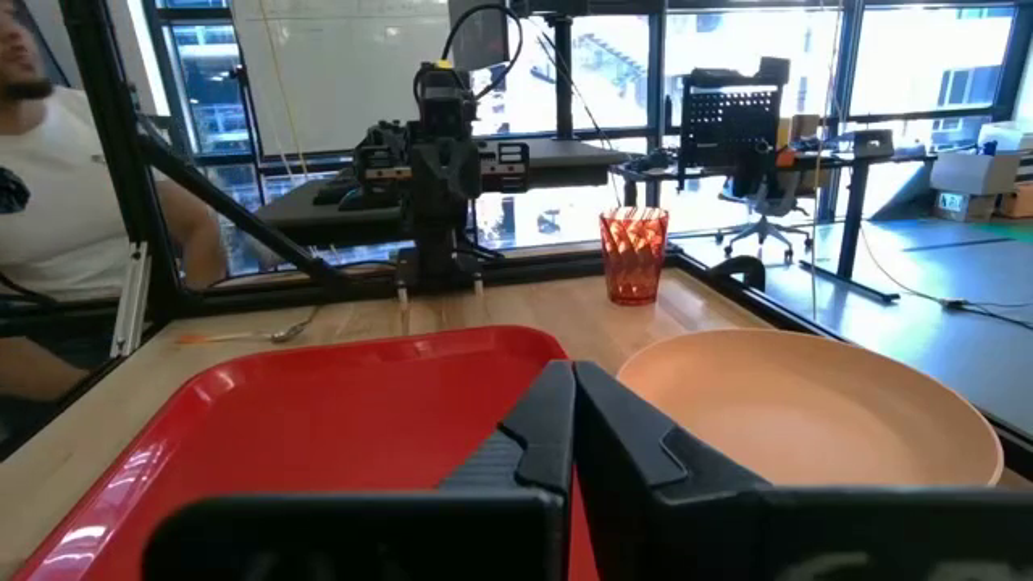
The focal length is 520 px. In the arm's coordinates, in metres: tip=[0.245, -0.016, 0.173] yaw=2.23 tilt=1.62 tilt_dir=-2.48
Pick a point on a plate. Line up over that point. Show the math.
Plate: pixel (823, 413)
Where the gripper would land: below the picture
Gap right in the picture: about 0.230 m
Gap up in the picture: about 0.282 m
Picture right, in the arm's axes = (cos(yaw), sin(yaw)) = (cos(2.23), sin(2.23)) = (-0.612, 0.790)
Picture up, in the arm's axes = (-sin(yaw), cos(yaw)) = (-0.790, -0.612)
Move = gap right * picture right + gap up * picture up = 0.230 * (-0.612, 0.790) + 0.282 * (-0.790, -0.612) = (-0.364, 0.009) m
Goal = tip + move = (0.245, -0.016) + (-0.364, 0.009) = (-0.119, -0.007) m
Distance to move = sqrt((-0.364)^2 + 0.009^2) = 0.364 m
Lined up already (within 0.02 m)? 0.364 >= 0.02, so no
